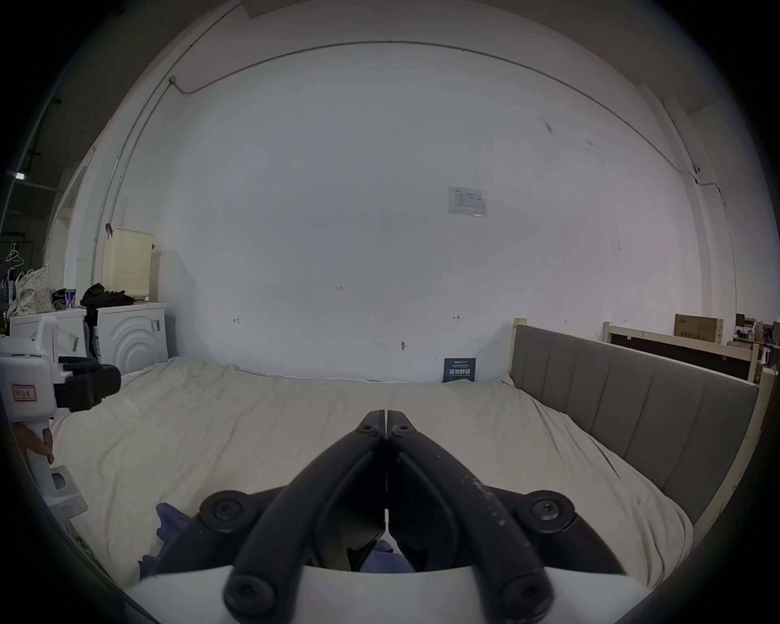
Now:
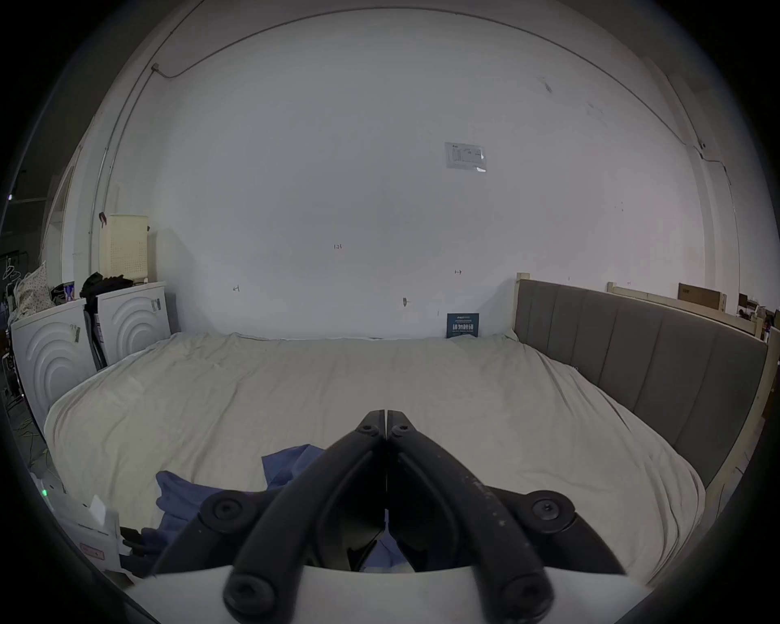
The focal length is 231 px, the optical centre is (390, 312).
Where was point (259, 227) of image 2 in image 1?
[263, 261]
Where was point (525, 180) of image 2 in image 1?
[525, 225]
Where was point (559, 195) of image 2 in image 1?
[557, 238]
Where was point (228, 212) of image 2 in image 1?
[233, 243]
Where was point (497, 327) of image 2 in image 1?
[494, 372]
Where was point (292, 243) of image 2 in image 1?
[294, 281]
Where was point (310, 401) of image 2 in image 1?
[308, 445]
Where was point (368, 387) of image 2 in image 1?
hidden
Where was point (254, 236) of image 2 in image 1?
[257, 270]
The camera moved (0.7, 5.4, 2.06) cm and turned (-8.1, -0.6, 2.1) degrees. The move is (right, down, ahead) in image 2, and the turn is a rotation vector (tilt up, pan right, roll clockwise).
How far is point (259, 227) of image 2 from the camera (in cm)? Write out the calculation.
Same point in image 1: (263, 261)
Lens distortion: too large to triangulate
Depth ≈ 110.5 cm
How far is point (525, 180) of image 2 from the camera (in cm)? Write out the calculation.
Same point in image 1: (525, 225)
Lens distortion: too large to triangulate
Depth ≈ 103.4 cm
